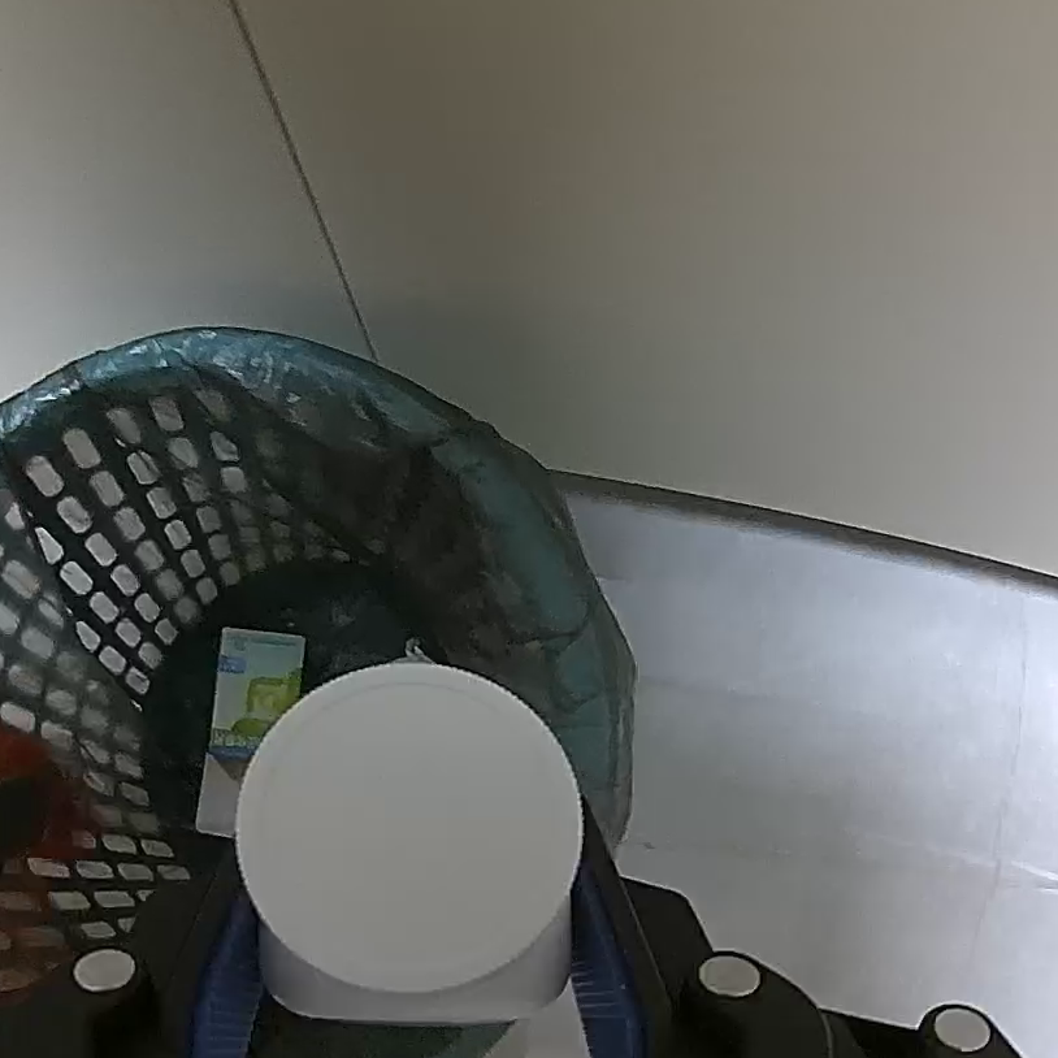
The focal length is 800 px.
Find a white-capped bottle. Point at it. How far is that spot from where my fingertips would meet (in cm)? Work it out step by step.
Where the fingertips would meet: at (431, 846), depth ≈ 12.9 cm
White-capped bottle: at (406, 806), depth ≈ 9.2 cm
Forward = object depth - fingertip depth = 9.2 - 12.9 = -3.7 cm
Right of the fingertips ≈ -0.3 cm
Down from the fingertips ≈ -1.5 cm
Straight-line distance = √(forward² + right² + down²) = √((-3.7)² + (-0.3)² + (-1.5)²) = 4.0 cm
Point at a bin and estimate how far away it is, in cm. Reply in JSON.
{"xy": [39, 610], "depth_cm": 33.5}
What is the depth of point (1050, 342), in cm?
17.0
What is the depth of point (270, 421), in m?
0.281
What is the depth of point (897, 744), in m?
0.437
